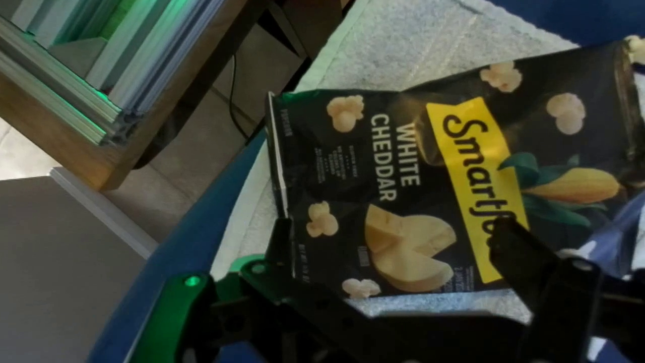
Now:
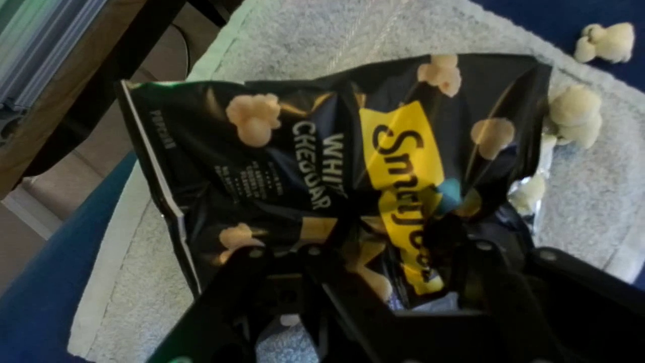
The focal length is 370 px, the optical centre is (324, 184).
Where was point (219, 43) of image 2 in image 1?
[321, 61]
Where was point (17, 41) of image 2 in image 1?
[145, 60]
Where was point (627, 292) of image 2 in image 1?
on the gripper
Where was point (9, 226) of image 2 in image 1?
[79, 217]
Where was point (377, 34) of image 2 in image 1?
[448, 50]
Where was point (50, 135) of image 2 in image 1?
[154, 135]
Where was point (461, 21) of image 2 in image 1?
[517, 38]
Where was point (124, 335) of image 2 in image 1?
hidden
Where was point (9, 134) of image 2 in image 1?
[130, 135]
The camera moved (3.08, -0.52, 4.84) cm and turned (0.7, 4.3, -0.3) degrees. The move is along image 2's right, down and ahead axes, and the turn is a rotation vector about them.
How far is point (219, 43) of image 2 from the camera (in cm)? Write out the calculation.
Same point in image 1: (321, 61)
Lens distortion: small
Without the rotation = (321, 61) rotated by (-0.7, -4.3, 0.3) degrees = (294, 66)
Parallax in x = 294 - 219 = 75 px
Pixels from centre = 294 - 324 = -30 px
Depth = (focal length · move right - pixels from centre · move ahead) / parallax = (370 · 3.08 - (-30) · 4.84) / 75 = (1139.6 - (-145.2)) / 75 = 1284.8 / 75 = 17.1 cm
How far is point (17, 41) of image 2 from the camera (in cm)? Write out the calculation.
Same point in image 1: (145, 60)
Lens distortion: small
Without the rotation = (145, 60) rotated by (-0.7, -4.3, 0.3) degrees = (111, 59)
Parallax in x = 111 - 17 = 94 px
Pixels from centre = 111 - 324 = -213 px
Depth = (focal length · move right - pixels from centre · move ahead) / parallax = (370 · 3.08 - (-213) · 4.84) / 94 = (1139.6 - (-1030.92)) / 94 = 2170.52 / 94 = 23.1 cm
